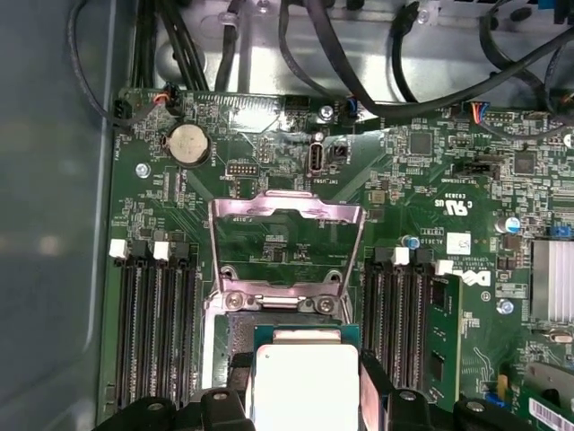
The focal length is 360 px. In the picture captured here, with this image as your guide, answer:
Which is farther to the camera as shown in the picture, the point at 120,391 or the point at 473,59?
the point at 473,59

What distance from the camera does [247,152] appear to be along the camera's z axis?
0.188 metres

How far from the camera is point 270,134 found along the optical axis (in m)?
0.189

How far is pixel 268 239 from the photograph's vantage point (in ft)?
0.611

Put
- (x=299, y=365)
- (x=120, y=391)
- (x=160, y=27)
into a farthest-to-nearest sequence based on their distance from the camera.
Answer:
(x=160, y=27), (x=120, y=391), (x=299, y=365)

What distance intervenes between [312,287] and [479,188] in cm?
10.5

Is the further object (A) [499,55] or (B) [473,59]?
(B) [473,59]

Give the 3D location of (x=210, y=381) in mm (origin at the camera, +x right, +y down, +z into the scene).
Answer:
(-38, 83, 181)

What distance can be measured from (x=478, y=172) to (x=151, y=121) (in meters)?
0.174

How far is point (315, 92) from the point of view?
202mm

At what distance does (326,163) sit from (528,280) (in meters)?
0.126

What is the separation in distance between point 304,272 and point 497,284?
0.343 feet

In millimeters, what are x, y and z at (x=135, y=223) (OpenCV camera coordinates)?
(-77, 2, 184)

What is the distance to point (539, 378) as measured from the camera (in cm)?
15.9

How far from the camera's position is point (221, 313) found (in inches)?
7.15

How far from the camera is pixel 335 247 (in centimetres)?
18.7

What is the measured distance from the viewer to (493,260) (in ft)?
0.624

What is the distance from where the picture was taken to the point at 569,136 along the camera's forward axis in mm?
194

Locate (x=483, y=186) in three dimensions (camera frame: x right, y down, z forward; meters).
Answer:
(0.108, -0.018, 0.192)

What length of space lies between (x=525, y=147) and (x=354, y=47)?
110mm

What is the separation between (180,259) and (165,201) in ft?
0.113

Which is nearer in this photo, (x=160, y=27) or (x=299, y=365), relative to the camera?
(x=299, y=365)

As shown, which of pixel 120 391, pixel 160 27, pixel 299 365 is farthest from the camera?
pixel 160 27
